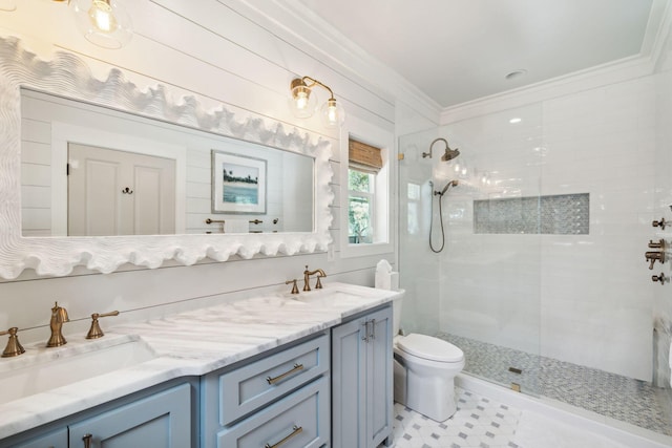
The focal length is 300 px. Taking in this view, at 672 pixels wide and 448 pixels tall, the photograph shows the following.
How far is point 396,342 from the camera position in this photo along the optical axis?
83.2 inches

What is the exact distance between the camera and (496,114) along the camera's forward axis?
2.80 m

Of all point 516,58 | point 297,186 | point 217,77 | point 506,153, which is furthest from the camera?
point 506,153

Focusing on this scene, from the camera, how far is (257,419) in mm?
997

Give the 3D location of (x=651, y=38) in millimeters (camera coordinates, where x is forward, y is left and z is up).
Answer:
(2078, -2219, 1307)

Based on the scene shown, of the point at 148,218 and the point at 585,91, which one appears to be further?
the point at 585,91

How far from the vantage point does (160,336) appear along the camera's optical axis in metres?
1.03

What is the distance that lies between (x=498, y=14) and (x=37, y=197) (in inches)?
98.9

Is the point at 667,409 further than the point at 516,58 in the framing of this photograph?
No

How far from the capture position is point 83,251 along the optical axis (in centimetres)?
104

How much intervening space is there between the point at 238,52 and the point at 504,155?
2515mm

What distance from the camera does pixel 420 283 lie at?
2.88 metres

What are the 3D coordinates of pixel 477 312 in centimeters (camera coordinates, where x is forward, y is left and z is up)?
(290, -139, -87)

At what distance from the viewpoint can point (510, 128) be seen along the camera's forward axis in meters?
2.74

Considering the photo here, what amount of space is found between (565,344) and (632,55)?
7.92 feet

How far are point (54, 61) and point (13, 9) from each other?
0.14 meters

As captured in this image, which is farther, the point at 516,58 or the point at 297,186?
the point at 516,58

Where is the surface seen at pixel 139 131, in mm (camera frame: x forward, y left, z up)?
(1188, 791, 371)

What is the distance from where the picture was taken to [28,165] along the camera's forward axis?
964 millimetres

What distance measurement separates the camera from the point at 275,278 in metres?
1.71

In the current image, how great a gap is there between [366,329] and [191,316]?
32.5 inches

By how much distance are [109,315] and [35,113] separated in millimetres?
719

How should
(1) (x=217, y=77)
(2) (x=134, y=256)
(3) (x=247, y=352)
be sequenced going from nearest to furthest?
(3) (x=247, y=352), (2) (x=134, y=256), (1) (x=217, y=77)
